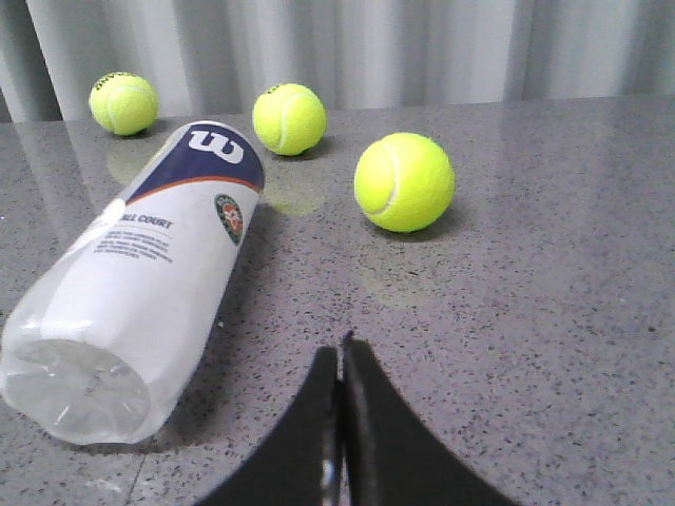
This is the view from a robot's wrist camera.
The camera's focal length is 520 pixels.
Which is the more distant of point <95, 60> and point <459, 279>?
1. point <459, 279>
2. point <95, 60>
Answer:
2
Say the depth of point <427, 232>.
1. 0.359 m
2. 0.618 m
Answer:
1
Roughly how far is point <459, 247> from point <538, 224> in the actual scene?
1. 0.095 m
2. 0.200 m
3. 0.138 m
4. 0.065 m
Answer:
4
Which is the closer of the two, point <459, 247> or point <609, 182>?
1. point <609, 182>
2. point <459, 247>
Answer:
2
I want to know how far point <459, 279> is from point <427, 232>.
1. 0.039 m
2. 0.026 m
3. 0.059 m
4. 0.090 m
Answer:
3
